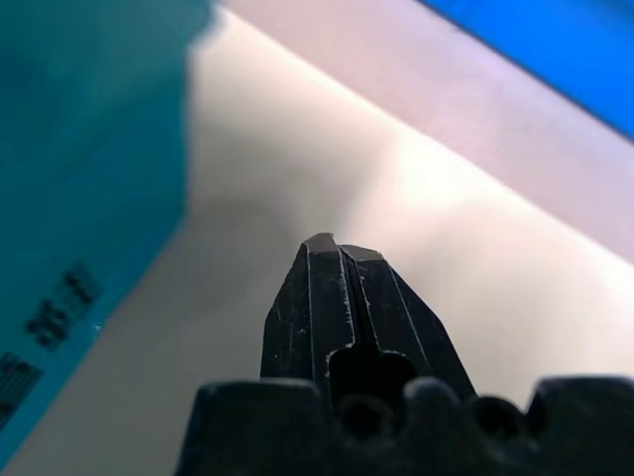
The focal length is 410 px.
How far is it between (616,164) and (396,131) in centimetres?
11.9

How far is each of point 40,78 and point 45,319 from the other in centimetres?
4.4

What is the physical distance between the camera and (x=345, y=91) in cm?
17.7

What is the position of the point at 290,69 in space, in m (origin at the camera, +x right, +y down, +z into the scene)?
(-0.011, -0.072, 0.175)

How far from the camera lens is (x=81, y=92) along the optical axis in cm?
7.2

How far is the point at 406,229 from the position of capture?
0.144 m

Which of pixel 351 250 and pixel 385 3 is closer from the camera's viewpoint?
pixel 351 250

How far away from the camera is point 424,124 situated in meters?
0.180

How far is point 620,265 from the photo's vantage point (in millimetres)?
169

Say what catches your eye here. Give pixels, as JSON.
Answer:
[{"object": "shoebox", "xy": [64, 173]}]

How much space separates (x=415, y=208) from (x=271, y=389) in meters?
0.107

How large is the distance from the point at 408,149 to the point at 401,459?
0.136m

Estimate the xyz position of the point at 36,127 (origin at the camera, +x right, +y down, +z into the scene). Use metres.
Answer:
(-0.047, -0.019, 0.067)

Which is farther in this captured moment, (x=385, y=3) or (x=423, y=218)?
(x=385, y=3)

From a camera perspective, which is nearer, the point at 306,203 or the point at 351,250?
the point at 351,250

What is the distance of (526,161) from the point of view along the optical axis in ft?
0.612

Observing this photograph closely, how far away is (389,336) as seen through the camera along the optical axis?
0.065 metres

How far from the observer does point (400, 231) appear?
14.2 centimetres
